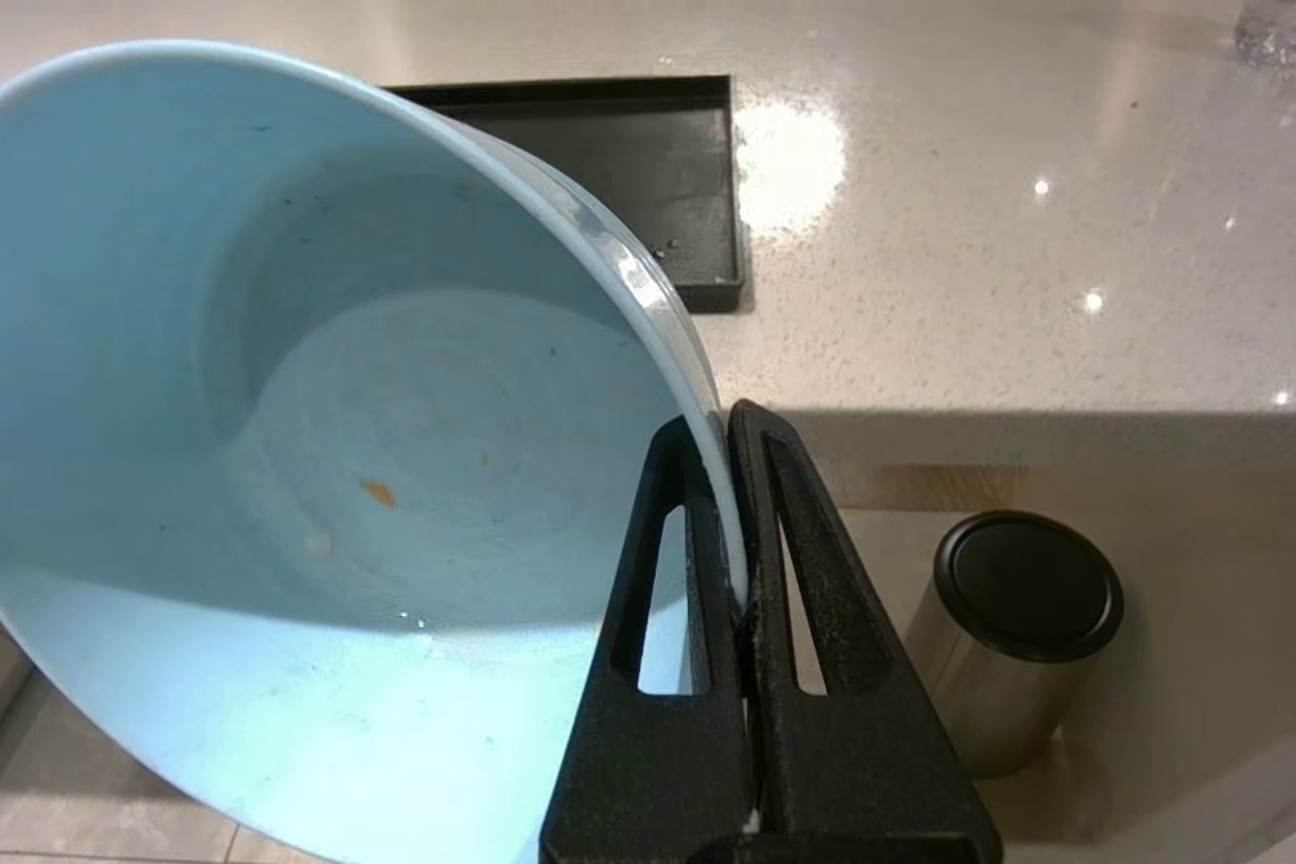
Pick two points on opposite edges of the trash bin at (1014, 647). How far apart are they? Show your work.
True size ≈ 18.9 cm
Endpoints: (926, 592), (1077, 687)
Size in the image = √((1077 − 926)² + (687 − 592)²) = 178 px
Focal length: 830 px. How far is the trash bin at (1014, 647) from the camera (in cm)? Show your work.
Distance from the camera = focal length × true size / size in the image = 830 × 18.9 / 178 = 88.1 cm
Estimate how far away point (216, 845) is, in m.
1.09
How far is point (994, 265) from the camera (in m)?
0.45
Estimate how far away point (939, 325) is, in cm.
41.9
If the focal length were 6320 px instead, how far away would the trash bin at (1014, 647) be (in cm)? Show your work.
Distance from the camera = focal length × true size / size in the image = 6320 × 18.9 / 178 = 671.1 cm
